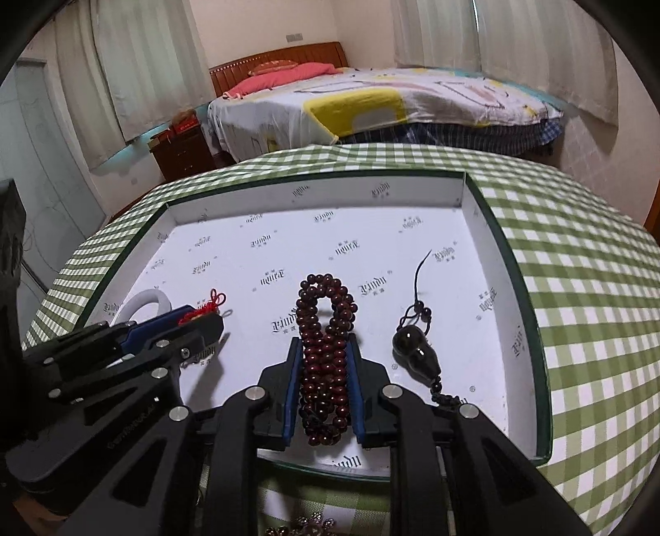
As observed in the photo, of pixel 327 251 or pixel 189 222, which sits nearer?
pixel 327 251

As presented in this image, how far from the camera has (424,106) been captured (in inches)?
16.76

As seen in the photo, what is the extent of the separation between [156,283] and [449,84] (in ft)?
3.254

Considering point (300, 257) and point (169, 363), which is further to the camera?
point (300, 257)

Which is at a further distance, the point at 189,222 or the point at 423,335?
the point at 189,222

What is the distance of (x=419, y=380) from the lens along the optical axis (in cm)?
11.2

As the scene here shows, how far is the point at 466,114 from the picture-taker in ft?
1.553

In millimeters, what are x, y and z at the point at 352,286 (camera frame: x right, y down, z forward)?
(20, 2, 160)

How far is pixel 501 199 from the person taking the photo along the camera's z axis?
192 millimetres

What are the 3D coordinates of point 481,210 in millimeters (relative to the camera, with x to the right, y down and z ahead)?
(113, -51, 148)

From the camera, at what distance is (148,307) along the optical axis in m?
0.185

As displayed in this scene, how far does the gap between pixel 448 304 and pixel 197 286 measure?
18.5 centimetres

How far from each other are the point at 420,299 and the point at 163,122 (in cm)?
241.7

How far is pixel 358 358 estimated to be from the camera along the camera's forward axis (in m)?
0.097

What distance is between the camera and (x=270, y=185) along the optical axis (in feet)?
0.726

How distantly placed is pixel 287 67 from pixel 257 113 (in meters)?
1.541

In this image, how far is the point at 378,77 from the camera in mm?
707

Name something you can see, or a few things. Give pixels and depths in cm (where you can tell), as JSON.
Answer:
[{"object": "dark red bead bracelet", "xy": [324, 371]}, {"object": "green checked cloth", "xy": [578, 289]}, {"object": "black gourd pendant", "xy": [415, 351], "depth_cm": 11.1}]
